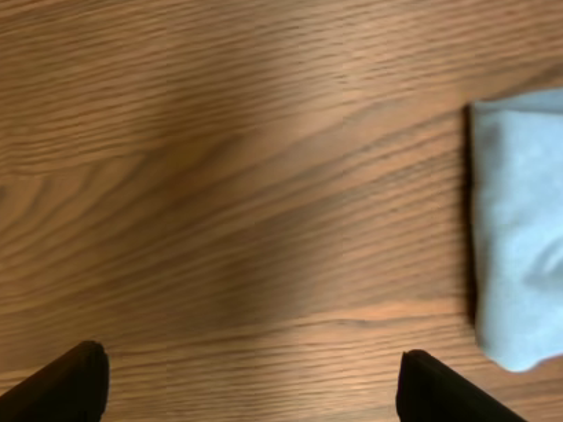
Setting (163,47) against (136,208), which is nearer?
(163,47)

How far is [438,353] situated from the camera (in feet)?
0.943

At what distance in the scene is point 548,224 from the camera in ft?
0.783

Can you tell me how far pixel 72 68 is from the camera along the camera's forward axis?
244 millimetres

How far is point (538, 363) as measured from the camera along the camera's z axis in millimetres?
290

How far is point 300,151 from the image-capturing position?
256mm

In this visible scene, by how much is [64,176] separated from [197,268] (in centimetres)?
9.7

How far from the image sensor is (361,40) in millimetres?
243

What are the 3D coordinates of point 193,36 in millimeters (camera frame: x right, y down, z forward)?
(-48, -96, 241)

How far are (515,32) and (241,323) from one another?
227 mm

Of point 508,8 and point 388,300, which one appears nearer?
point 508,8

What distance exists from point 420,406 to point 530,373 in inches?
9.96

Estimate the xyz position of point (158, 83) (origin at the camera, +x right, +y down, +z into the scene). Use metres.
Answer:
(-0.069, -0.072, 0.246)

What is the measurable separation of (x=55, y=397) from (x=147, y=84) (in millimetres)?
207

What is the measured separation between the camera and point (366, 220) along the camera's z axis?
0.874 ft

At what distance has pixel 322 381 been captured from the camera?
11.47 inches

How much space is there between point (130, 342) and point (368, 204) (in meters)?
0.174

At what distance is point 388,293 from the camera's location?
0.277 metres

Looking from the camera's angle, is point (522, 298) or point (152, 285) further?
point (152, 285)

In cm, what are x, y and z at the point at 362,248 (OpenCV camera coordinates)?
(4.8, 2.2, 27.0)
